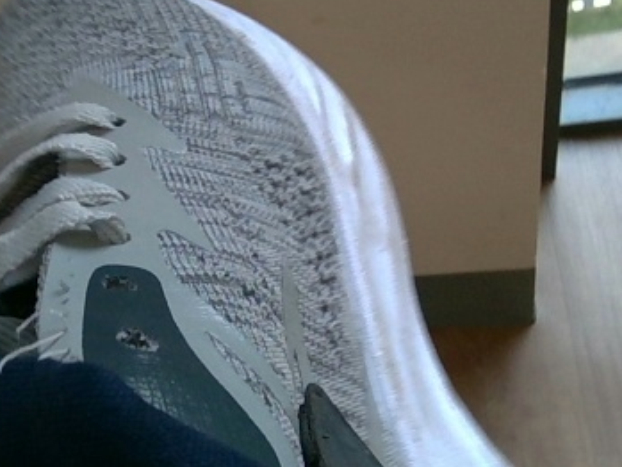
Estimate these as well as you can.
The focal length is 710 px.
[request] Tell me the distance from the viewpoint to point (615, 280). Reply in plain English.
[reply] Measured from the camera, point (615, 280) is 90.4 centimetres away.
[request] What's the depth of point (351, 410) in this frame? Reply in plain English.
[reply] From the viewpoint of this photo, point (351, 410) is 12.8 centimetres away.
[request] Point (296, 145) — depth? Reply in plain English.
[reply] From where the picture was taken, point (296, 145) is about 15.8 centimetres away.
[request] I want to know how far point (524, 102) is from the camera. Reply in plain English.
[reply] The range from the camera to point (524, 102) is 61.4 centimetres.
[request] Depth estimate for point (592, 348), please. Reply in plain English.
[reply] Point (592, 348) is at a depth of 85.5 centimetres.
[request] camera to point (558, 373) distance pls
Reply in plain English.
[reply] Point (558, 373) sits 84.5 centimetres from the camera.
[request] Judge whether point (230, 172) lies more than 30 centimetres away from the camera. Return a boolean.
[reply] false
